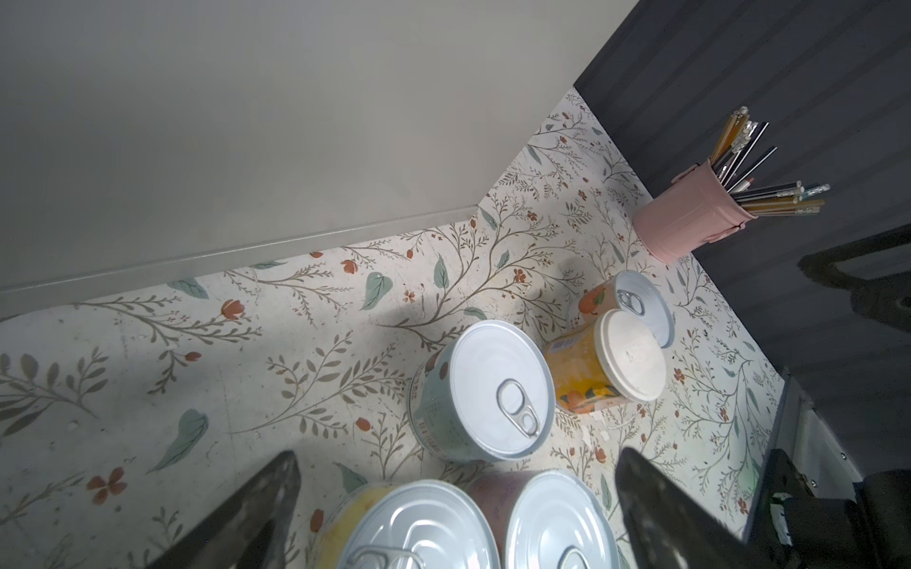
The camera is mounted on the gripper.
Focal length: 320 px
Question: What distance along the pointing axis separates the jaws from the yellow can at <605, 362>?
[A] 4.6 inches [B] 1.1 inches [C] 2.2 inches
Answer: [A]

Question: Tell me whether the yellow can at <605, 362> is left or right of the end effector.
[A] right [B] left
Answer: [A]

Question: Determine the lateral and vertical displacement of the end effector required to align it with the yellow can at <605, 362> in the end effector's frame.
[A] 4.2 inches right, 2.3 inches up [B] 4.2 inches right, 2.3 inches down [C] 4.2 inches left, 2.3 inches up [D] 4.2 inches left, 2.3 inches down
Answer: [B]

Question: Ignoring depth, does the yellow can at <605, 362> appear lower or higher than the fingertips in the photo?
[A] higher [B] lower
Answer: [A]

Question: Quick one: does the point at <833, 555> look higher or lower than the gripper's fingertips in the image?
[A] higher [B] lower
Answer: [B]

